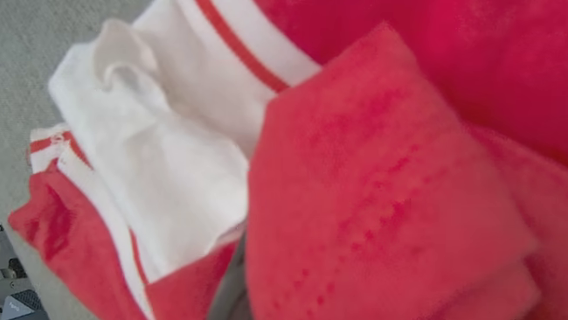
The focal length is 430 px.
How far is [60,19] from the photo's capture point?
0.485ft

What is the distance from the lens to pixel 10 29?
0.162 meters

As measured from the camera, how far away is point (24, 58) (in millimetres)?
159

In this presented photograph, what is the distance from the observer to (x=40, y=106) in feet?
0.525

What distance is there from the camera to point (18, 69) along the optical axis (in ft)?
0.531
